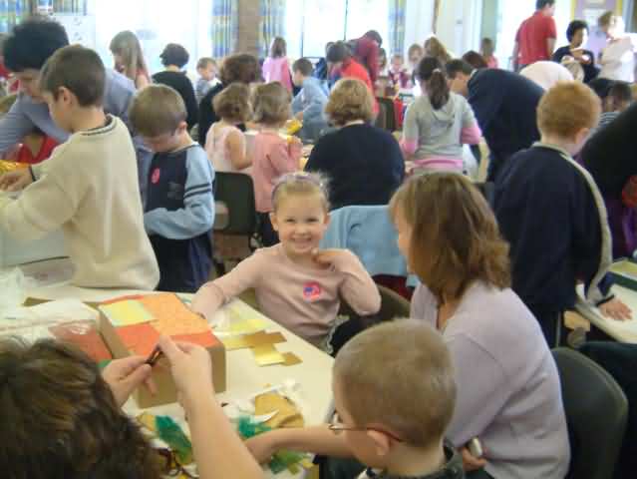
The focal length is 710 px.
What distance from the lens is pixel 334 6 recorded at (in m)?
11.1

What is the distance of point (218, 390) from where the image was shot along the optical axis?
5.27 ft

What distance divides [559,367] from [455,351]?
35 cm

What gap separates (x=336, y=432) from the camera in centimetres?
140

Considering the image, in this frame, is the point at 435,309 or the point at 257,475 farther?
the point at 435,309

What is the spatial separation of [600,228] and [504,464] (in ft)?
4.08

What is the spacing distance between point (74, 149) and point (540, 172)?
1.60m

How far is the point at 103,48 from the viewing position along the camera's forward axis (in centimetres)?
877

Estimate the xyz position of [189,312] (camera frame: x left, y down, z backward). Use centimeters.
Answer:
(31, 18, -172)

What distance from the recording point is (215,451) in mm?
1269

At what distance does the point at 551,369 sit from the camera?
1584mm

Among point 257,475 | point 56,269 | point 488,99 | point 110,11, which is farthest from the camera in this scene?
point 110,11

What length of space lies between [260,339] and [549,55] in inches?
283

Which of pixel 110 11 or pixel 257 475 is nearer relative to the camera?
pixel 257 475

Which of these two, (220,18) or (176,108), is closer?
(176,108)

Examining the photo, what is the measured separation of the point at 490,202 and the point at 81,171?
194cm

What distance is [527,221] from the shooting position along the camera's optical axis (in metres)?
2.62

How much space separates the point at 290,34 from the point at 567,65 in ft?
15.8

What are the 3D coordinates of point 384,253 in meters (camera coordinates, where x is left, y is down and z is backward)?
(-0.26, 0.06, -2.80)

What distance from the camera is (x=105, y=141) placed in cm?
211

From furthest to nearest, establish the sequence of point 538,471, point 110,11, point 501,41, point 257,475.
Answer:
1. point 501,41
2. point 110,11
3. point 538,471
4. point 257,475

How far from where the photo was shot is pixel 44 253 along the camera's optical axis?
2.41 metres

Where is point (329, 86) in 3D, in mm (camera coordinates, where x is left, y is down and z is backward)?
(-120, -1670, -7781)
